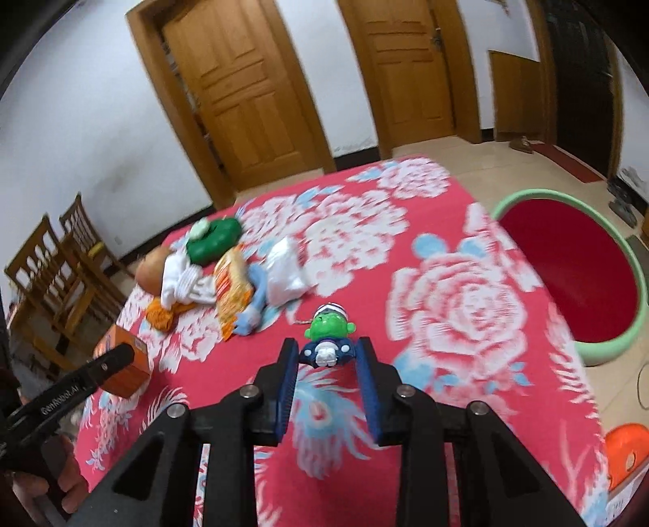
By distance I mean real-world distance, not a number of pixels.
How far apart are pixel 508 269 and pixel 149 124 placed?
6.800ft

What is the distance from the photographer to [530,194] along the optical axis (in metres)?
0.240

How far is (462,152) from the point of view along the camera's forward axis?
5.087 ft

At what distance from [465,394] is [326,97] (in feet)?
5.851

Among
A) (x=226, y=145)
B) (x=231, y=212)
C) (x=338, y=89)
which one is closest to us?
(x=231, y=212)

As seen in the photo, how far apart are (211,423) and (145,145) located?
6.799 feet

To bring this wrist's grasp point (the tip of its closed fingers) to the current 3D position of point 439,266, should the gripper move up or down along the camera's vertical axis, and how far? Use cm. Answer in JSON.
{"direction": "up", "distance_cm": 5.0}

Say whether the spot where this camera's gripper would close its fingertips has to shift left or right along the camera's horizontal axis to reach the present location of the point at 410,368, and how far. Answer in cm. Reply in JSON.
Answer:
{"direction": "right", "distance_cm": 5.5}

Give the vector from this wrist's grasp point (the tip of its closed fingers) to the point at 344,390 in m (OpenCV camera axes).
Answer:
(0.011, 0.036, 0.026)

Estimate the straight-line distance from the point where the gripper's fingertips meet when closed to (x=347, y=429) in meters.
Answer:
0.057

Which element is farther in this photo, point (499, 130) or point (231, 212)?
point (499, 130)

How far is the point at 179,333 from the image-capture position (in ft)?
0.788

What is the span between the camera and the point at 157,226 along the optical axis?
1785 mm

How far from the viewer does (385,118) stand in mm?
1495

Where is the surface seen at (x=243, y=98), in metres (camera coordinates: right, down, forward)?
(-0.630, -1.401, 1.449)

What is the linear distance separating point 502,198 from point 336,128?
3.864 ft

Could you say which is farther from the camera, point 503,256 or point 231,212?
point 231,212

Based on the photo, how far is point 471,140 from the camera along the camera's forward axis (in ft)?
5.464

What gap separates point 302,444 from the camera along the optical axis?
0.135 meters

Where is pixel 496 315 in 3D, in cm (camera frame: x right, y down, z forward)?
(12.8, 2.5, 15.4)

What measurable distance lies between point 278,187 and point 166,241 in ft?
5.103

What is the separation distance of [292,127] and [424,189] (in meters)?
1.761

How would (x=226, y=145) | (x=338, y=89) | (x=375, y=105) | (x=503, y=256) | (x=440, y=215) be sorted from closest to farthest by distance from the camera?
(x=503, y=256) < (x=440, y=215) < (x=338, y=89) < (x=375, y=105) < (x=226, y=145)

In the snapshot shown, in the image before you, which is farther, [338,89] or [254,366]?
[338,89]

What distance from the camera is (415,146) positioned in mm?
1799

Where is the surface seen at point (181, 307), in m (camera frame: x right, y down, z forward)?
(-0.168, 0.031, 0.256)

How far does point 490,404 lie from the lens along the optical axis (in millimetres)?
116
